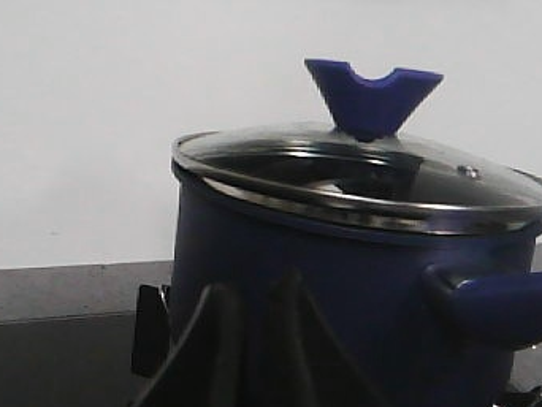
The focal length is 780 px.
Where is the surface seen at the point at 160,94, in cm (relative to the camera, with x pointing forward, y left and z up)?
(58.5, 8.4, 8.3)

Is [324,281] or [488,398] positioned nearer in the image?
[324,281]

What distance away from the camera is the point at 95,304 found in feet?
1.764

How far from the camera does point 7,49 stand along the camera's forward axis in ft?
1.742

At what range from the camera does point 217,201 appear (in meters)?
0.309

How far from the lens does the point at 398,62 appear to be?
26.00 inches

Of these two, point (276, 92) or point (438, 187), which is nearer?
point (438, 187)

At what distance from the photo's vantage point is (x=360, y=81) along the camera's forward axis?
32.1 cm

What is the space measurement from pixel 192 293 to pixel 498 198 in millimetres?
131

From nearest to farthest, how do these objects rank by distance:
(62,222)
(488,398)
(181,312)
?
(488,398)
(181,312)
(62,222)

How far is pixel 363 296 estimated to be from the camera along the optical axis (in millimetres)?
291

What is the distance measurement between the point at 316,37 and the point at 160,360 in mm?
307

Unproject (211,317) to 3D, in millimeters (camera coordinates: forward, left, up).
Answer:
(99, 7, -14)

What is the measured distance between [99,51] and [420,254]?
1.141 ft

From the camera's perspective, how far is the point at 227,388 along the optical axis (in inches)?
3.27

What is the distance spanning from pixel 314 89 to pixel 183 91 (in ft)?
0.368

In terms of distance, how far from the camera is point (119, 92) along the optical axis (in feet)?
1.877

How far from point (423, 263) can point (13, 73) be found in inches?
14.20

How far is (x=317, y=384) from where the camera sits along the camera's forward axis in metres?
0.081

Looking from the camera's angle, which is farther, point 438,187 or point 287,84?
point 287,84

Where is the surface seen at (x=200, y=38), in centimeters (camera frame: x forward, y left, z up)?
(58.5, 5.4, 12.5)

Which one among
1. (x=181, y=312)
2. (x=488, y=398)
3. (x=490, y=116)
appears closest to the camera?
(x=488, y=398)

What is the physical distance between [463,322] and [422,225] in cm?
3.5
